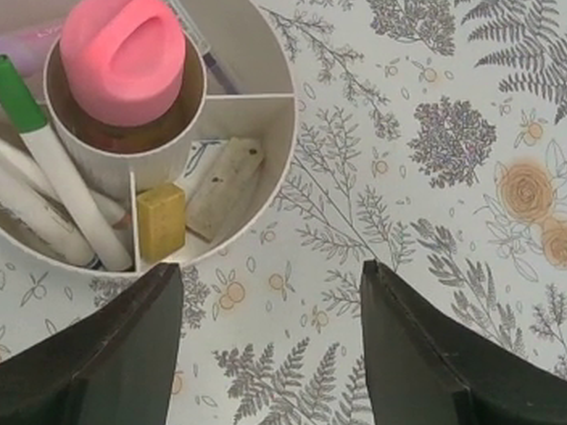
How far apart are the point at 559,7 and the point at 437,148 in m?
0.148

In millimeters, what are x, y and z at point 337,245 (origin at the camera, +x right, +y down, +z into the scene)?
(32, 19, 375)

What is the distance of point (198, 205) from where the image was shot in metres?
0.309

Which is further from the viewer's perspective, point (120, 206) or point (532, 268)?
point (532, 268)

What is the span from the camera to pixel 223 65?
31.3 centimetres

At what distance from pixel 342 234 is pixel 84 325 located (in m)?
0.283

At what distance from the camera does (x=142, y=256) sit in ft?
0.900

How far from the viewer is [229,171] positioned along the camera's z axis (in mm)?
311

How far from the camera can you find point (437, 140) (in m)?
0.401

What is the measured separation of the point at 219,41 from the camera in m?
0.308

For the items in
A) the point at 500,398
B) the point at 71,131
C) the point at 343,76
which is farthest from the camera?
the point at 343,76

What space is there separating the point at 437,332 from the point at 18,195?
0.205m

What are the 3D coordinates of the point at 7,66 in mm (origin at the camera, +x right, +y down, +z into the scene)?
(-104, -55, 234)

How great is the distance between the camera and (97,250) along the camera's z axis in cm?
27.4

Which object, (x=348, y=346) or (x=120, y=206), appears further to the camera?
(x=348, y=346)

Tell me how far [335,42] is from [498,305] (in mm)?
192

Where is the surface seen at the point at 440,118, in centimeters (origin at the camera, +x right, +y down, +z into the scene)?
(10.0, -6.0, 40.4)

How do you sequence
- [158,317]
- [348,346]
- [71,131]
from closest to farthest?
[158,317] < [71,131] < [348,346]

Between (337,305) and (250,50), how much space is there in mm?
156

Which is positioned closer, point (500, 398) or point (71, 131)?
point (500, 398)

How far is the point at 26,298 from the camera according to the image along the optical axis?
0.331 m

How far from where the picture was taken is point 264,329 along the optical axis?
358mm

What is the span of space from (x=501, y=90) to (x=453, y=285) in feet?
0.444
